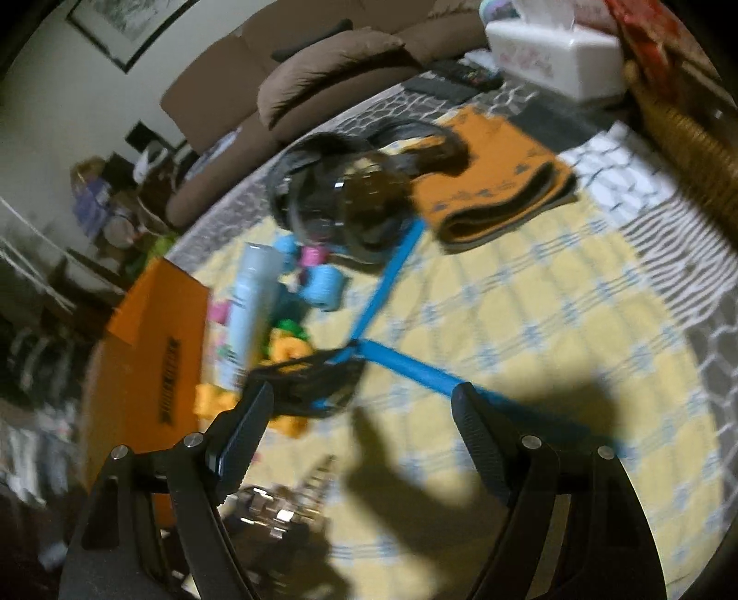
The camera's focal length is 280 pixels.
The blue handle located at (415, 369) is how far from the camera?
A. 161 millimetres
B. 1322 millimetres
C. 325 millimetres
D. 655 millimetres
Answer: A. 161 millimetres
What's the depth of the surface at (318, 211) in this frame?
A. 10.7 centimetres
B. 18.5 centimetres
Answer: B. 18.5 centimetres
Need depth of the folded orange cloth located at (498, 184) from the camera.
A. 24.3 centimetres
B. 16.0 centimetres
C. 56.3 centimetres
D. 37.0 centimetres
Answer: B. 16.0 centimetres
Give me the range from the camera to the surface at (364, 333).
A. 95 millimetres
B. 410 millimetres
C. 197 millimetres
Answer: C. 197 millimetres
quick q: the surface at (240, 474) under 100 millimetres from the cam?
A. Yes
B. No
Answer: A. Yes
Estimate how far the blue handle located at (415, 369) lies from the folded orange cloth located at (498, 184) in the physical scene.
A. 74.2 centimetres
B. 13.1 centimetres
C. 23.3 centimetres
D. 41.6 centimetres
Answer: B. 13.1 centimetres
